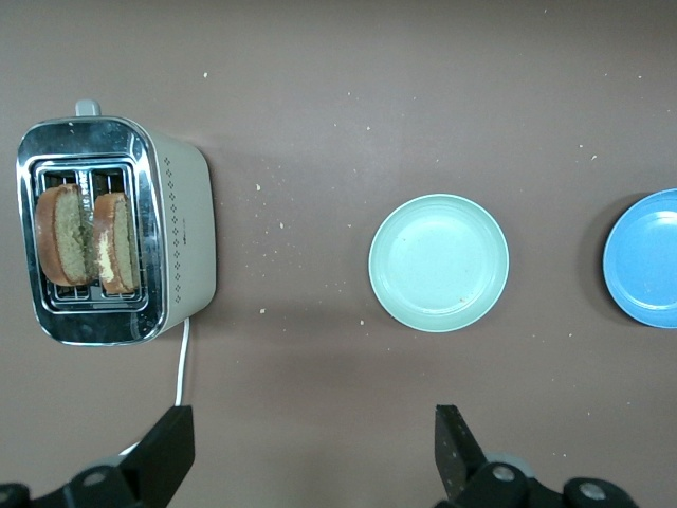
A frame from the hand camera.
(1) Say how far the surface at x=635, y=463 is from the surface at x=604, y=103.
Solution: 54.2 centimetres
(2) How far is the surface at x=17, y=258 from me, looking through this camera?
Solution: 62.9 centimetres
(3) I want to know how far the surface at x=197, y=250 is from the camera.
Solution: 53.2 centimetres
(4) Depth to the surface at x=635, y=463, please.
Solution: 62.6 centimetres
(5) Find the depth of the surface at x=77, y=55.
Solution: 59.1 centimetres
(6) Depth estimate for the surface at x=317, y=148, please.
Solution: 59.3 centimetres
